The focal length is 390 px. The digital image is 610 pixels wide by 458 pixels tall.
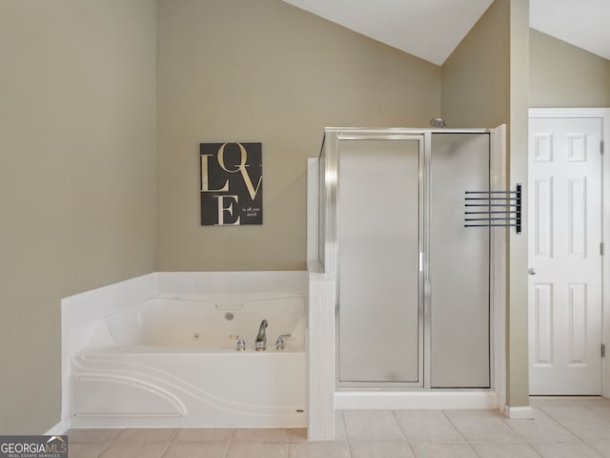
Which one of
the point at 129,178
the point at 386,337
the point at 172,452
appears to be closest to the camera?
the point at 172,452

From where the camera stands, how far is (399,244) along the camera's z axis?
2.65 meters

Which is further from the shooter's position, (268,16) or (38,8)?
(268,16)

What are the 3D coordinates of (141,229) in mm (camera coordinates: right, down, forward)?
(-1411, 4, 3395)

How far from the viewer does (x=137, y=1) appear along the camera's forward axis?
3318 mm

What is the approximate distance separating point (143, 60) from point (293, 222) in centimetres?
193

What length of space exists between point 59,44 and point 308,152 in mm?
2058

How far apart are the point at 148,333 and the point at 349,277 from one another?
1822mm

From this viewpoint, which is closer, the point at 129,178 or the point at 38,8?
the point at 38,8

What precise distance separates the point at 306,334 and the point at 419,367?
87cm

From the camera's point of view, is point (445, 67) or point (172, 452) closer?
point (172, 452)

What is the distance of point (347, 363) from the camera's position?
8.70 feet

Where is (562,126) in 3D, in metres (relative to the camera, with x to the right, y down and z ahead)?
(1.94, -0.77, 2.95)

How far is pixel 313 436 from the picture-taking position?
2223 millimetres

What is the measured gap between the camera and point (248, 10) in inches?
145

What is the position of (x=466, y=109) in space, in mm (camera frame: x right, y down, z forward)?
(1303, -965, 3172)

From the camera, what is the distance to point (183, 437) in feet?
7.35

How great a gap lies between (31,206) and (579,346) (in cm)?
372

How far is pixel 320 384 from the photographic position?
2.23 m

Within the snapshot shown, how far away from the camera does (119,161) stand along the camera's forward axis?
3.02m

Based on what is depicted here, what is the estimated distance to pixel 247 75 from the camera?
368 centimetres

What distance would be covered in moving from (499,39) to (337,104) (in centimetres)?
146

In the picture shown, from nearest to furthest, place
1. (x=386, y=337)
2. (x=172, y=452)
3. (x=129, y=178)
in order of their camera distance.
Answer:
(x=172, y=452) → (x=386, y=337) → (x=129, y=178)
